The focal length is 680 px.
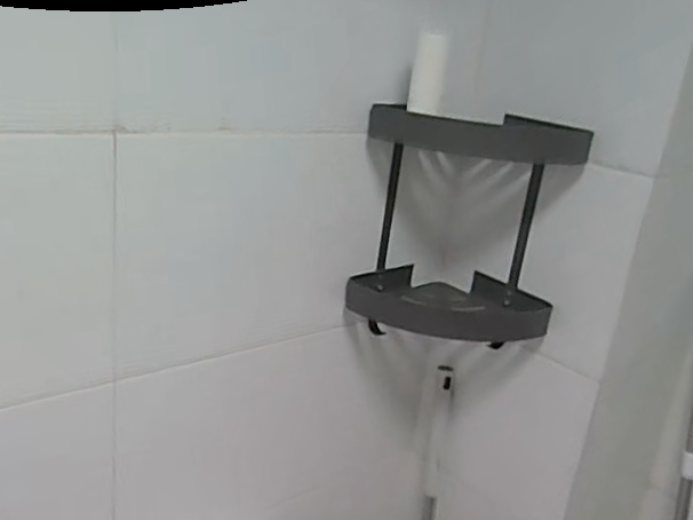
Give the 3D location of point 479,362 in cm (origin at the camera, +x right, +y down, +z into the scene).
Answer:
(22.2, 17.1, 112.8)

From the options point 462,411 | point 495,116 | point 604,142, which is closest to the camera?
point 604,142

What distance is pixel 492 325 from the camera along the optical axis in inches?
42.97

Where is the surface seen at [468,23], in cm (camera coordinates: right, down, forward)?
(18.3, -35.4, 101.5)

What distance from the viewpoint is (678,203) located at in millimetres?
1217

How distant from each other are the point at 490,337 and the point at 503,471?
23.0cm

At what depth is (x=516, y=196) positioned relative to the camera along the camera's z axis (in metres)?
1.039

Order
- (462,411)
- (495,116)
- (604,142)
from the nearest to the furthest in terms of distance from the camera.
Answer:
(604,142) < (495,116) < (462,411)

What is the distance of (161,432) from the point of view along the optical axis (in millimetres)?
951

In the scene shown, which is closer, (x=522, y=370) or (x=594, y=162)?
(x=594, y=162)

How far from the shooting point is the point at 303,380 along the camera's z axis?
108.5 centimetres

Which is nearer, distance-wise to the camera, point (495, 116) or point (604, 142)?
point (604, 142)

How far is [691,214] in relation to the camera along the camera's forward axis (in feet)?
3.904

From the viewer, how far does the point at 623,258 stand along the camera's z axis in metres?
0.919

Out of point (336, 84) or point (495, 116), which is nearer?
point (336, 84)

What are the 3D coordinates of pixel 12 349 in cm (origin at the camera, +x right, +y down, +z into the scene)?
(-45.9, 12.3, 92.9)

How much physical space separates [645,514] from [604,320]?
0.543 meters

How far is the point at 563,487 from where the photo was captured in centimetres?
105.5

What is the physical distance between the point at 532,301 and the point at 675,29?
0.424 m

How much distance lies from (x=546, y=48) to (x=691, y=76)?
399 millimetres

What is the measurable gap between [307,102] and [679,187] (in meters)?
0.714

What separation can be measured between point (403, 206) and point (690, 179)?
1.747 ft

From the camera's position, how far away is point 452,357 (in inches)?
46.75
